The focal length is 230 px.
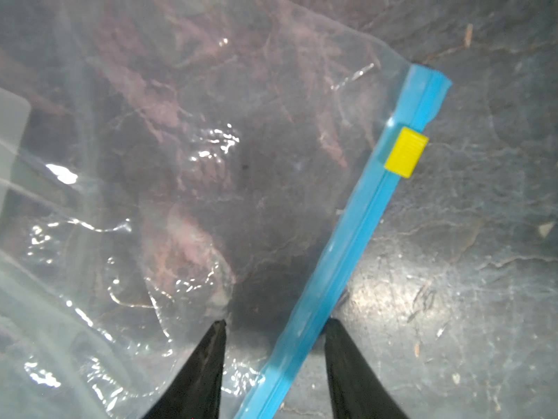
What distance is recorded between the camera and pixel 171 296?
0.101 meters

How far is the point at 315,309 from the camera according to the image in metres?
0.100

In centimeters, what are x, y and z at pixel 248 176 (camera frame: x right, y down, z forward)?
(-1.2, -1.2, 8.9)

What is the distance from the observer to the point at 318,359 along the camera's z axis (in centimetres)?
10.6

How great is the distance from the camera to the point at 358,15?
77 mm

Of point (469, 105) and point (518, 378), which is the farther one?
point (518, 378)

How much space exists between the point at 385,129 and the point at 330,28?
0.037 meters

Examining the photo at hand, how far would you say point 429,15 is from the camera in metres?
0.076

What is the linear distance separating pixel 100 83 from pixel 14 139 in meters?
0.041

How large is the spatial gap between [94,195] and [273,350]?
3.80 inches

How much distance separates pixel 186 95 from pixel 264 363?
110 mm

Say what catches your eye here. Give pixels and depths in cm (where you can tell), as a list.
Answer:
- clear zip-top bag (190,163)
- yellow slider (406,152): 8.1 cm

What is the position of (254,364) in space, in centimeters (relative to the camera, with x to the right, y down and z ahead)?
(-1.1, 6.5, 10.7)

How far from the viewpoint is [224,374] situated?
0.109 m

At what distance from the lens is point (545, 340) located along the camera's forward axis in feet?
0.321

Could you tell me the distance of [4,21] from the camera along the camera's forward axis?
0.261 ft

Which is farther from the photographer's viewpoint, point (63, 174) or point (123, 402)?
point (123, 402)
